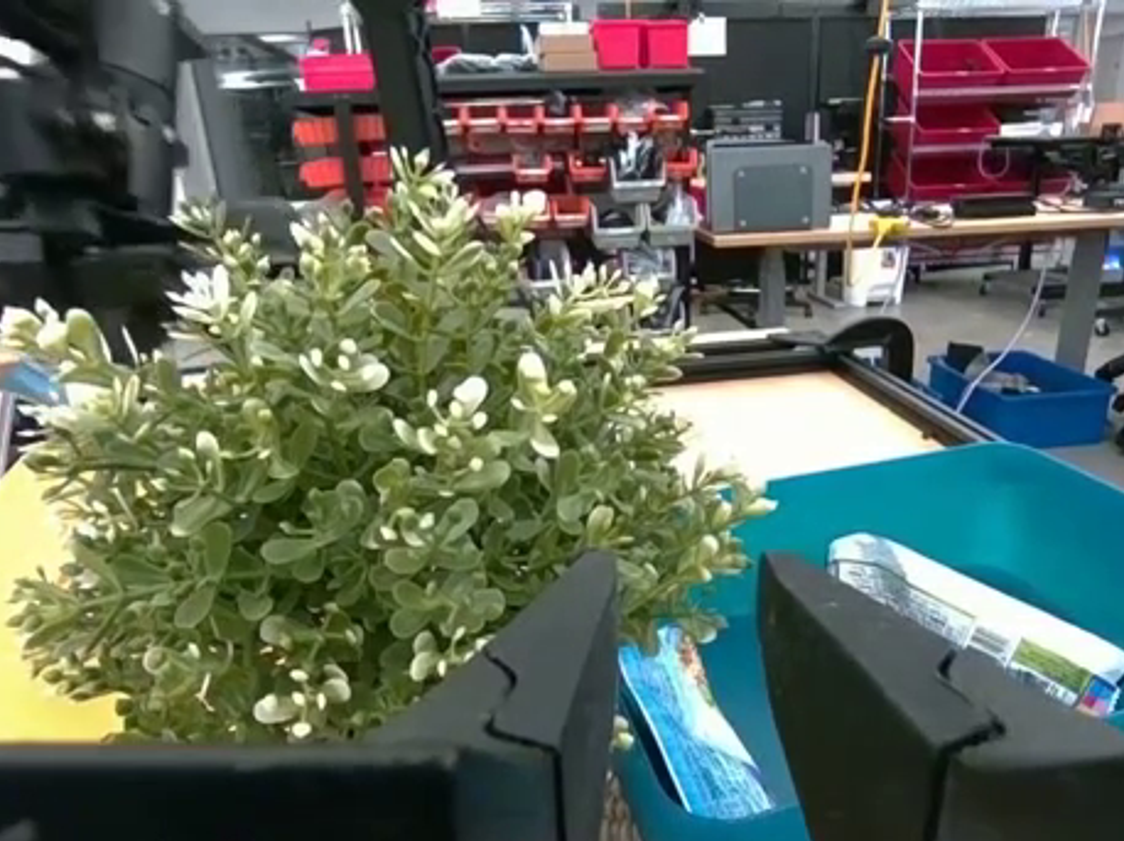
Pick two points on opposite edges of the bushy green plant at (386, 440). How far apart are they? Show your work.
Physical size ≈ 14.7 cm
Edge pixels: (68, 531), (675, 359)
Size in pixels = √((675 − 68)² + (531 − 359)²) = 631 px
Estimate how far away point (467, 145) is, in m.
1.992
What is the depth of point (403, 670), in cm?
15.7
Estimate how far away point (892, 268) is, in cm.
286.0
